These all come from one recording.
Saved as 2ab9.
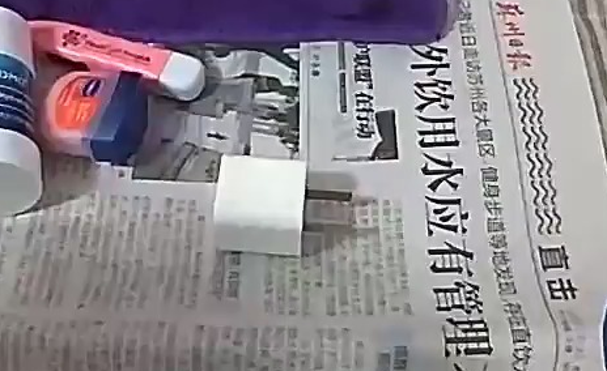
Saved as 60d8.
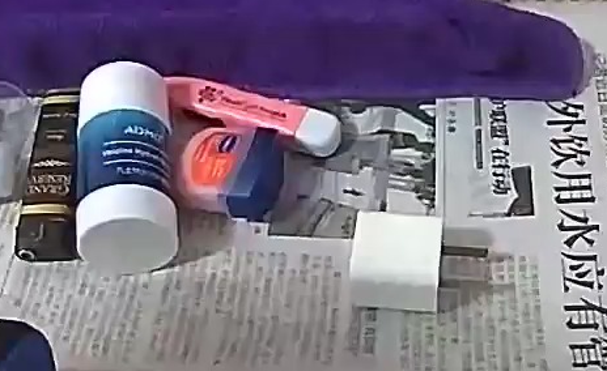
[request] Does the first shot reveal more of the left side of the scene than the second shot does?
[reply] no
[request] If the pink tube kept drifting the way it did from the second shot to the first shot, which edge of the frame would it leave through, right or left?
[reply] left
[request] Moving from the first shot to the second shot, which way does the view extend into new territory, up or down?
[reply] up
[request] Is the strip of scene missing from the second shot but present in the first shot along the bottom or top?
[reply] bottom
